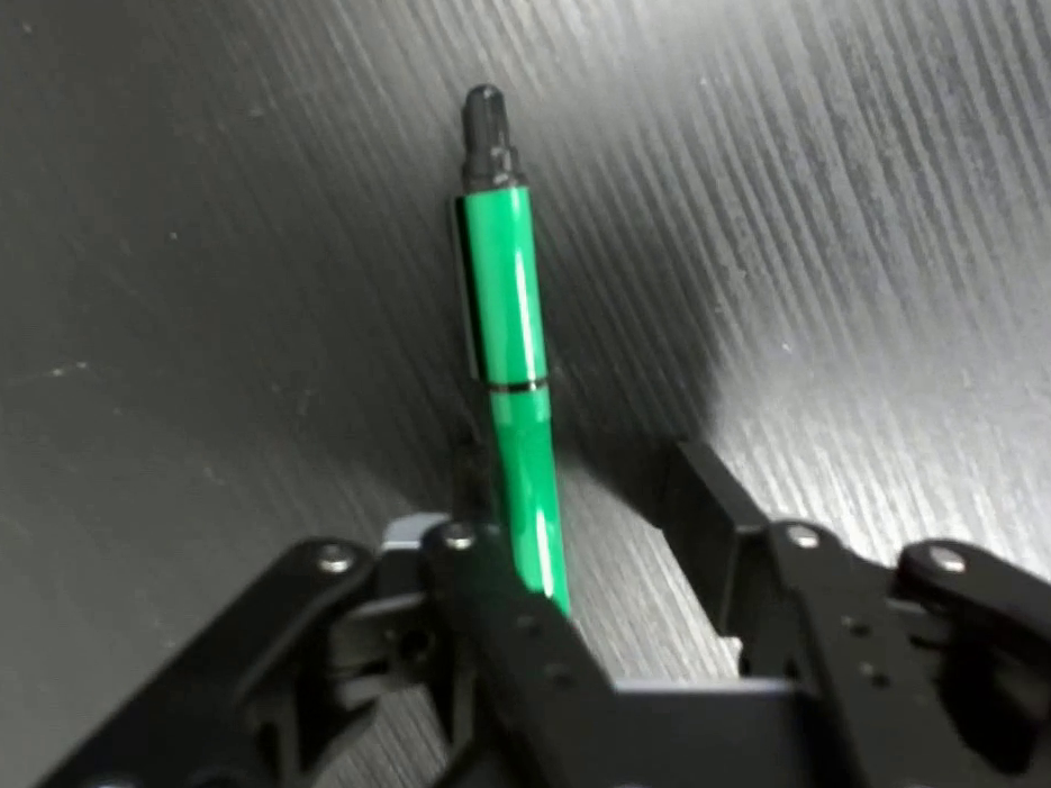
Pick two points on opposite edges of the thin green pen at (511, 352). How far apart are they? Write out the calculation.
Actual size ≈ 1.4 cm
Edge pixels: (470, 357), (545, 349)
Apparent size = √((545 − 470)² + (357 − 349)²) = 75 px
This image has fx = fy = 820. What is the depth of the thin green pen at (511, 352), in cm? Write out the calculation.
Distance from the camera = focal length × actual size ÷ apparent size = 820 × 1.4 ÷ 75 = 15.3 cm
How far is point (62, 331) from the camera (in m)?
0.163
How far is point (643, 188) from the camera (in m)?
0.155
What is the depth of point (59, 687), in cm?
18.4
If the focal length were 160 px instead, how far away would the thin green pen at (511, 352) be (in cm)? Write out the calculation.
Distance from the camera = focal length × actual size ÷ apparent size = 160 × 1.4 ÷ 75 = 3.0 cm
